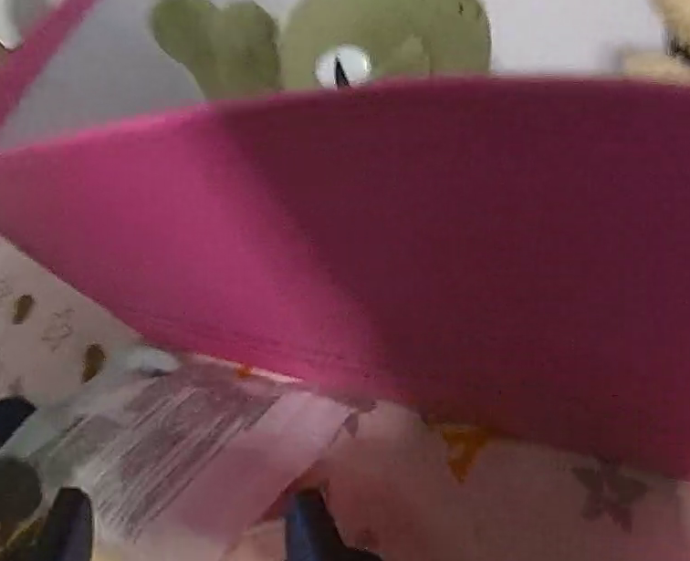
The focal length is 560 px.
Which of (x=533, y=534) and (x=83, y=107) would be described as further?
(x=83, y=107)

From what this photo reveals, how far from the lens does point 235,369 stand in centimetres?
17.8

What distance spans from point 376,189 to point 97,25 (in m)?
0.164

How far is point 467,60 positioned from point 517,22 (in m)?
0.103

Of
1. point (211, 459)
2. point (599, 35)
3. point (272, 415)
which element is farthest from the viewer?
point (599, 35)

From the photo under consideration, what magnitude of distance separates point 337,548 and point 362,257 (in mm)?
50

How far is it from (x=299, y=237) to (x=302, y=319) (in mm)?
36

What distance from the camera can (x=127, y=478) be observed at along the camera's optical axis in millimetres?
131

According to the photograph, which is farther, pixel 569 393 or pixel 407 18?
pixel 407 18

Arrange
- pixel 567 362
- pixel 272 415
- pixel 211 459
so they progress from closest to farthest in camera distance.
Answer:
pixel 567 362, pixel 211 459, pixel 272 415

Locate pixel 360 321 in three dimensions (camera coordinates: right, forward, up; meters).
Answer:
(0.003, 0.109, -0.008)

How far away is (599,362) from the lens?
8.5 centimetres

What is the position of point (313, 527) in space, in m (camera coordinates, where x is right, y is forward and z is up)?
(-0.004, 0.097, -0.045)

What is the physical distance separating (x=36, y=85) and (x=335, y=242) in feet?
0.448

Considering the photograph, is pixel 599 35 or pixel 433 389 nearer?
pixel 433 389

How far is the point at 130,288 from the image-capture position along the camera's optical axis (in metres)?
0.148

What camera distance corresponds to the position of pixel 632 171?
5.0 centimetres

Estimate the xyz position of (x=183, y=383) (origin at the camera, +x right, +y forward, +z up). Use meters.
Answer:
(-0.052, 0.175, -0.033)

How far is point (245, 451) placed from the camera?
0.146 meters

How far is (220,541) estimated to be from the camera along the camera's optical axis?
11.7 centimetres

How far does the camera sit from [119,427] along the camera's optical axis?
0.495 feet

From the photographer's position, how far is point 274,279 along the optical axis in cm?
10.7

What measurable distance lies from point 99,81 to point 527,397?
0.565 ft
